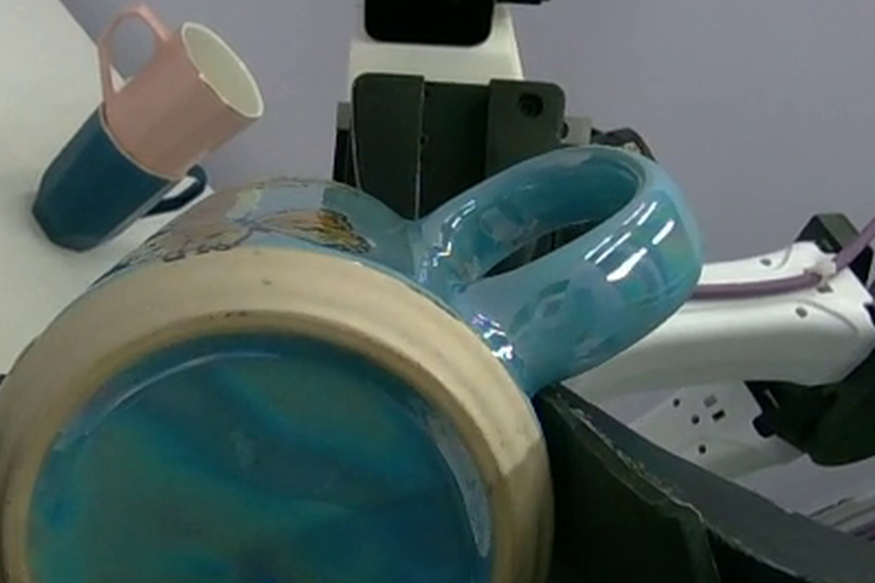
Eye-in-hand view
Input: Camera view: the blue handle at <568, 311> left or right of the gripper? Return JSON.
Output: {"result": "right"}
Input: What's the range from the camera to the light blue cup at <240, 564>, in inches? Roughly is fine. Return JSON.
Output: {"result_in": 5}
